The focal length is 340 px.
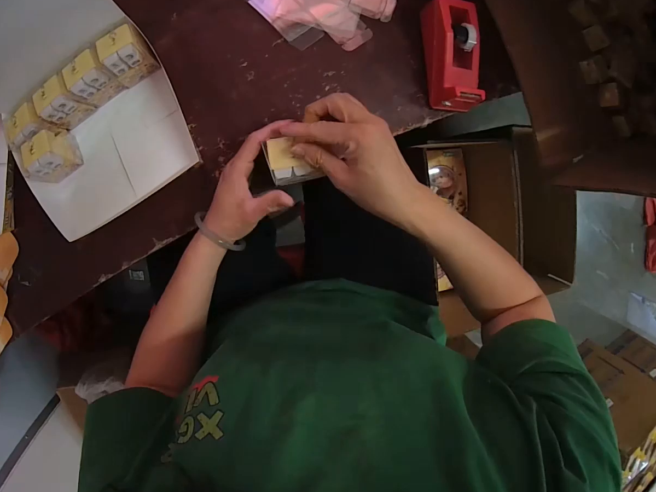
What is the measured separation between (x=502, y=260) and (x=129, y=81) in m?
0.488

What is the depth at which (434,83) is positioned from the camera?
1.256ft

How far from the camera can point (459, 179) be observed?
83.2 cm

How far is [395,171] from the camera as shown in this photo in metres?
0.286

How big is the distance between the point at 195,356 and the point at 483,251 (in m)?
0.332

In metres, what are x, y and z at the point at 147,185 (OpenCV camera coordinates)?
(-0.216, -0.075, 0.359)

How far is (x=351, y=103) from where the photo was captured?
0.923 ft

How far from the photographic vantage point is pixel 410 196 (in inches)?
11.60

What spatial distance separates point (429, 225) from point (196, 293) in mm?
255

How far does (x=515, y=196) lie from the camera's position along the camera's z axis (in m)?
0.661

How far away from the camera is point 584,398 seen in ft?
0.599

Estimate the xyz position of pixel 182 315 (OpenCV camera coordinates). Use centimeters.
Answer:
(-15.9, 7.5, 34.0)

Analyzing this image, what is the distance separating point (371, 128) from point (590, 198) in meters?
1.372

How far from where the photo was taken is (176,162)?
36.3 cm

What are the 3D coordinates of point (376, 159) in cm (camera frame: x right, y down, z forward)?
(4.1, -7.3, 27.6)

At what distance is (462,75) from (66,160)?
50.5 centimetres

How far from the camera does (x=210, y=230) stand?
0.345 meters

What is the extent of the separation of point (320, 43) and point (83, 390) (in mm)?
817
